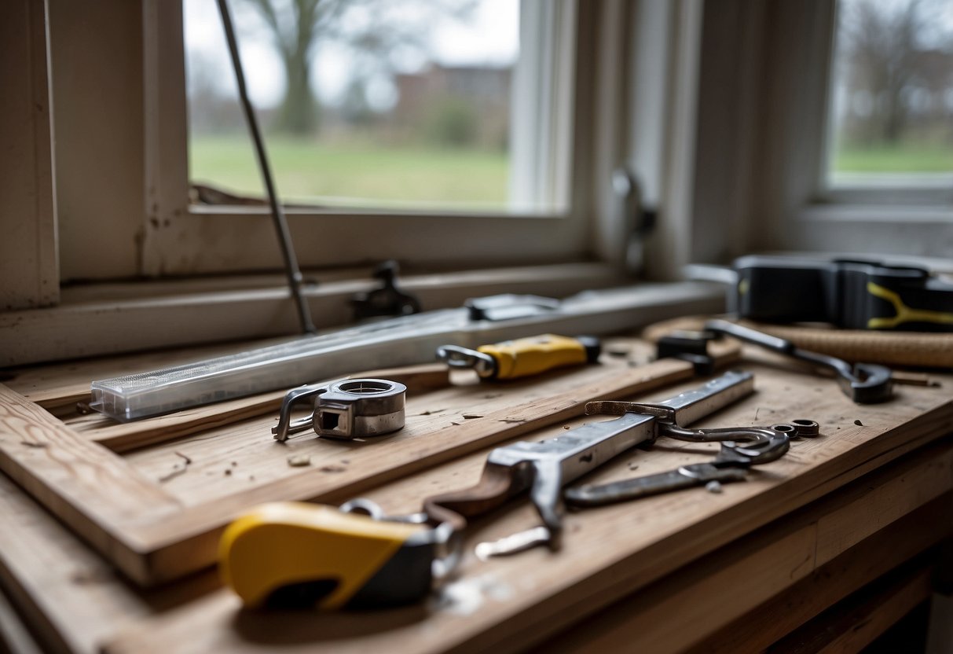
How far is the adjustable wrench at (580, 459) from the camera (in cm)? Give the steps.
Edge pixels: (424, 510), (753, 375)
Actual span across the view ≈ 24.1 cm
Apparent span = sqrt((753 - 424)^2 + (510 - 375)^2) = 356 px
Focal length ≈ 730 px
Distance from the camera = focal length * actual span / apparent span = 730 * 24.1 / 356 = 49.4 cm
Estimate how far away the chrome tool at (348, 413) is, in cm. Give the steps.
Edge pixels: (280, 411), (405, 406)
Actual span across the view ≈ 9.9 cm
Apparent span = sqrt((405 - 280)^2 + (411 - 406)^2) = 125 px
Distance from the camera = focal length * actual span / apparent span = 730 * 9.9 / 125 = 57.8 cm
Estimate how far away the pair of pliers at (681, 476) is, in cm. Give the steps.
Edge pixels: (565, 500), (818, 424)
Actual span across the view ≈ 18.4 cm
Apparent span = sqrt((818 - 565)^2 + (500 - 424)^2) = 264 px
Distance from the camera = focal length * actual span / apparent span = 730 * 18.4 / 264 = 50.9 cm
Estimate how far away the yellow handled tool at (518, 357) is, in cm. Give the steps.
Edge pixels: (440, 361), (600, 343)
Actual span across the view ≈ 17.3 cm
Apparent span = sqrt((600 - 440)^2 + (361 - 343)^2) = 161 px
Distance from the camera = focal length * actual span / apparent span = 730 * 17.3 / 161 = 78.4 cm
